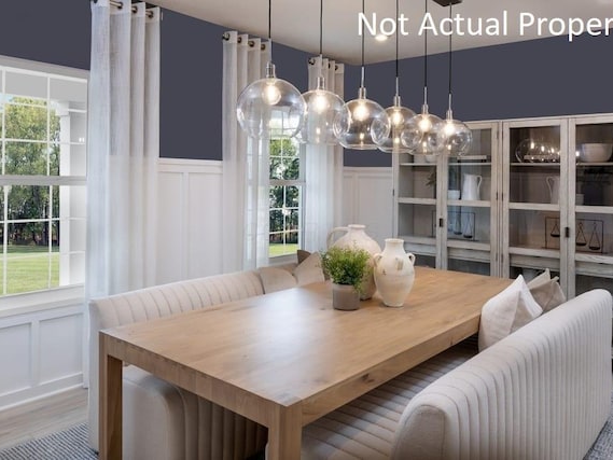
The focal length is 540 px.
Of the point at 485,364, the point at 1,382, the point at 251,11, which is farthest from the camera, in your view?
the point at 251,11

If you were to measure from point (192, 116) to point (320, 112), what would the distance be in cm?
183

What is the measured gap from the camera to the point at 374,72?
18.0ft

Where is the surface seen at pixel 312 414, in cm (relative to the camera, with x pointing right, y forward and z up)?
(2, 162, -55)

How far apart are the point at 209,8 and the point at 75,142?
126cm

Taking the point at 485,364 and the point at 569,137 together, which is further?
the point at 569,137

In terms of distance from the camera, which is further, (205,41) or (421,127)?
(205,41)

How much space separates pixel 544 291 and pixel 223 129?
2.51 meters

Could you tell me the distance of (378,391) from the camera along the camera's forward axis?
2.35 m

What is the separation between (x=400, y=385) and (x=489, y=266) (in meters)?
2.32

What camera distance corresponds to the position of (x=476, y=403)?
5.11 ft

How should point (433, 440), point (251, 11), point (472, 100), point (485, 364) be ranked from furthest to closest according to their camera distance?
point (472, 100)
point (251, 11)
point (485, 364)
point (433, 440)

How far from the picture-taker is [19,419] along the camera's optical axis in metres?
3.09

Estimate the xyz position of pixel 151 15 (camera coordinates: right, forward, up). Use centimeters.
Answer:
(-102, 360, 142)

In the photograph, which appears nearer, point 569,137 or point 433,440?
point 433,440

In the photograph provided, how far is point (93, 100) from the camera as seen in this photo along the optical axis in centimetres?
337

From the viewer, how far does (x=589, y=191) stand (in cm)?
396

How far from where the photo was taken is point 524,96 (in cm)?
455

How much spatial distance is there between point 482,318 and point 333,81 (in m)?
3.12

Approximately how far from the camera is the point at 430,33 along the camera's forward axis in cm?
421

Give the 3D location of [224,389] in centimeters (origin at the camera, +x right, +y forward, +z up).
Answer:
(-25, 170, -50)

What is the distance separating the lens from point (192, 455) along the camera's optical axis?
2.30 metres

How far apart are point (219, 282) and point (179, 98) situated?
157 centimetres
